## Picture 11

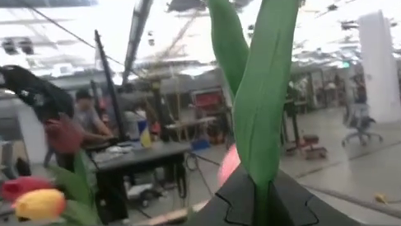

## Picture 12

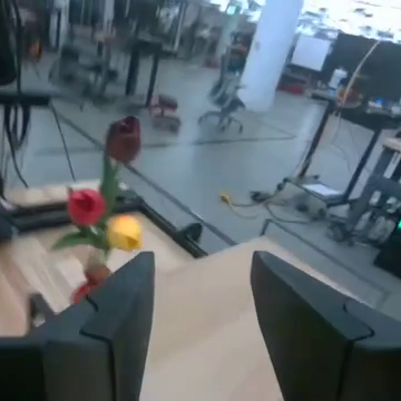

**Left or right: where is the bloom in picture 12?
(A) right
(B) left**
B

